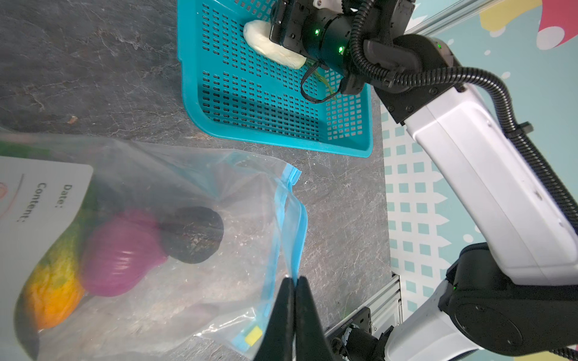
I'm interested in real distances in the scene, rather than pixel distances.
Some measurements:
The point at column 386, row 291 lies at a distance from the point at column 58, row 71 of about 80.0 centimetres.
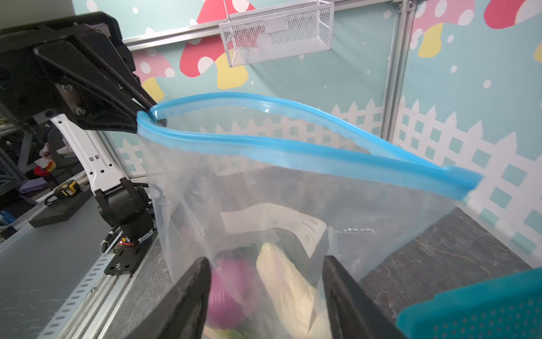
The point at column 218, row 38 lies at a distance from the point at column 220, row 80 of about 11.1 centimetres.
